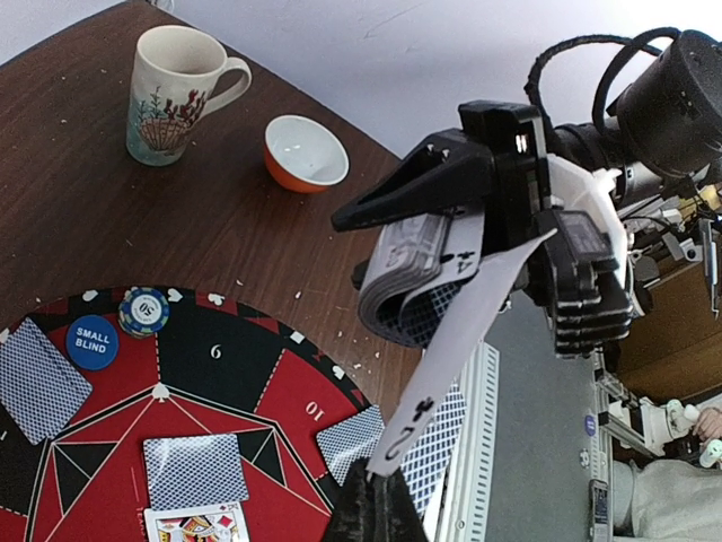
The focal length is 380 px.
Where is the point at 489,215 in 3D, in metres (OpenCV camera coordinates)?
(0.054, -0.031, 0.168)

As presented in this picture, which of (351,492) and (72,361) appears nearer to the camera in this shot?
(351,492)

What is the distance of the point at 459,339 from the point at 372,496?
2.07 inches

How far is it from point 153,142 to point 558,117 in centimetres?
63.6

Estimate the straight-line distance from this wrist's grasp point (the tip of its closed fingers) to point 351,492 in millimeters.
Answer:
21

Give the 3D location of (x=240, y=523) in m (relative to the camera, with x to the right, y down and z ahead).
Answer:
(-0.111, 0.204, 0.265)

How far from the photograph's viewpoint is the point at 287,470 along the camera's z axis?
1.042 ft

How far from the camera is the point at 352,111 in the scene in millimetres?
667

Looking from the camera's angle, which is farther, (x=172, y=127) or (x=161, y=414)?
(x=172, y=127)

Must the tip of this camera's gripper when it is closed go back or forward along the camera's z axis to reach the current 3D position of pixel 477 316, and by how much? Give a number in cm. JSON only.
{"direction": "forward", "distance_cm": 1.9}

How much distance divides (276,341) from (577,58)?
2.069ft

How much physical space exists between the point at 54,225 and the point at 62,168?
0.238 ft

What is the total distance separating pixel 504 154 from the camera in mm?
149

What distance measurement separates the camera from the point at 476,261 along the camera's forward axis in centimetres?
12.8

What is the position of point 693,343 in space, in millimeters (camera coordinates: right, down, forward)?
(2048, 393, 1804)

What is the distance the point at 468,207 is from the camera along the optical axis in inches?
6.45

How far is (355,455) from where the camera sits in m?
0.361

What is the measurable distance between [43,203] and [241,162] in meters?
0.250

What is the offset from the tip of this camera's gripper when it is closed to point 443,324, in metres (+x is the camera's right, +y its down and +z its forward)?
(0.022, -0.039, 0.025)

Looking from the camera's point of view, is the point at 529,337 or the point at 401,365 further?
the point at 529,337

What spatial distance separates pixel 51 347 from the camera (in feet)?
0.750

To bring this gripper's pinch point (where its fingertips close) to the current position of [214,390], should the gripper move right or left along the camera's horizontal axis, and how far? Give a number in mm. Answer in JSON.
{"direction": "left", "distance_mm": 143}

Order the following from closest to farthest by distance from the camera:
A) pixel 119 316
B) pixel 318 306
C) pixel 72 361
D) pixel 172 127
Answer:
pixel 72 361 → pixel 119 316 → pixel 172 127 → pixel 318 306

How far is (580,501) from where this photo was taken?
0.546 metres

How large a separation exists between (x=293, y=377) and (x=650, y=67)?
1.230 ft

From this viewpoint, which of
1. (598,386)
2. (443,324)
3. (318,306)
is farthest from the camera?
(598,386)

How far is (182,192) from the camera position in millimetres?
381
